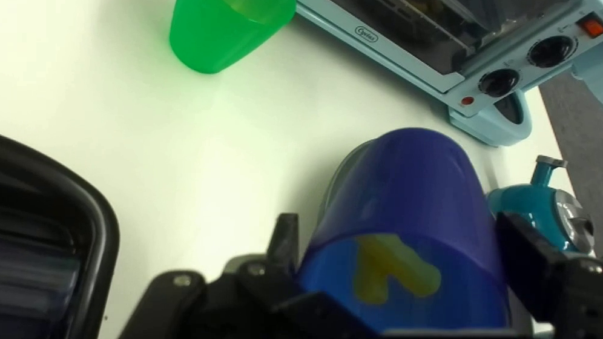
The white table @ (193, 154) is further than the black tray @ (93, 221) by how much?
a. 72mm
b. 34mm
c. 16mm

a. 72mm

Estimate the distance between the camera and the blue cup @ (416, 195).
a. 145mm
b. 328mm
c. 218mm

a. 145mm

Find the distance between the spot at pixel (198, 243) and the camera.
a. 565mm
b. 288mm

b. 288mm

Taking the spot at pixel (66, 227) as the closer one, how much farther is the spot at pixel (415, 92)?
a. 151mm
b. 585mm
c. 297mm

c. 297mm

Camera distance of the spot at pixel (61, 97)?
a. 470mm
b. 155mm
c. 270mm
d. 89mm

c. 270mm

